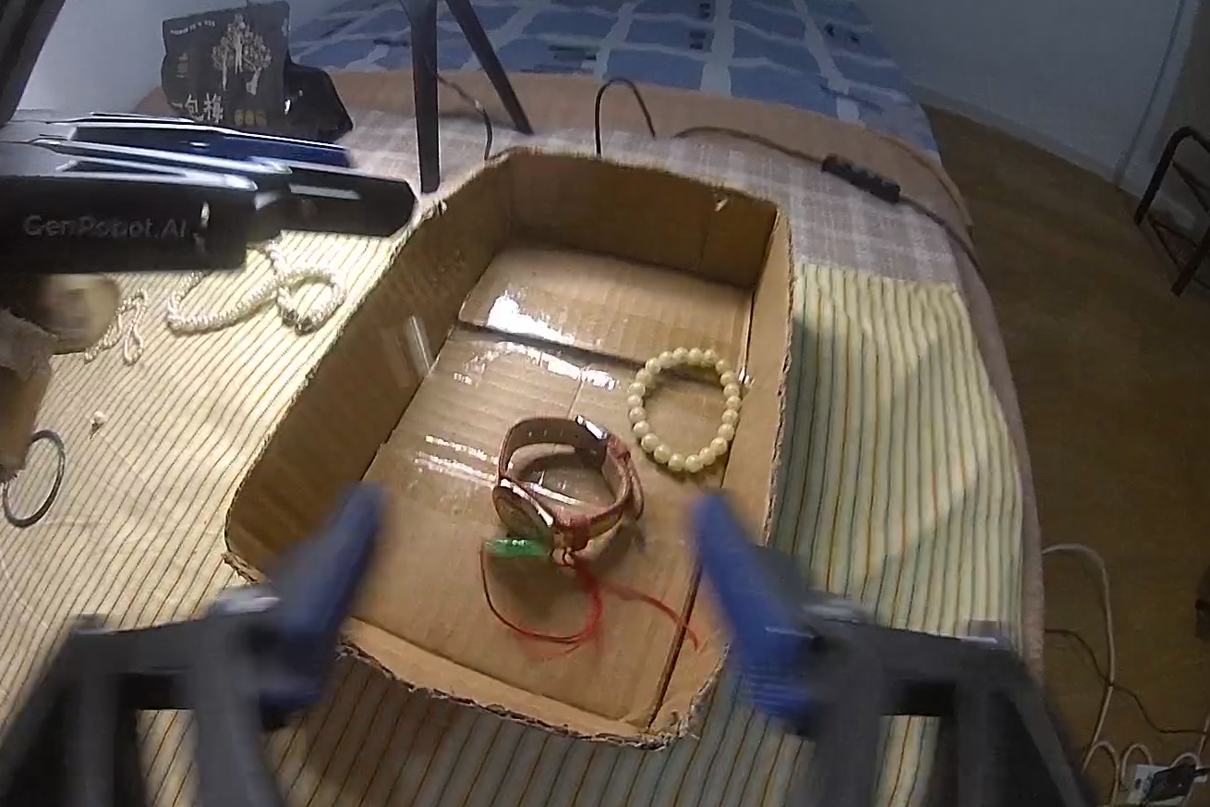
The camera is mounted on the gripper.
Next, the distance between the cardboard box located at x=550, y=275 and the brown watch located at x=601, y=449.
a. 480 mm b. 125 mm c. 245 mm
b
how wide the brown watch located at x=601, y=449 is?
a. 39 mm b. 60 mm c. 26 mm
b
Given the cardboard box located at x=550, y=275 and the brown watch located at x=601, y=449, return the one farther from the camera.
a. the brown watch b. the cardboard box
b
